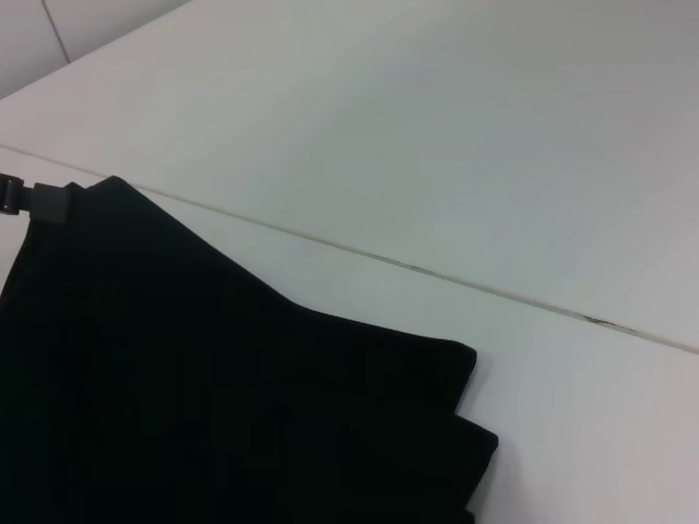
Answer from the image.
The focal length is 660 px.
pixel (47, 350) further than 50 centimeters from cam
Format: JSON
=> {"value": false}
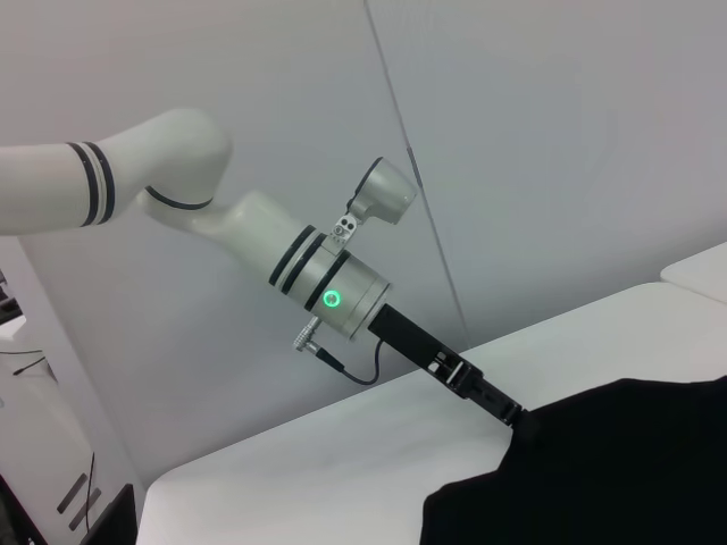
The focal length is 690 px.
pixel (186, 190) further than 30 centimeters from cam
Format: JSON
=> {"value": true}
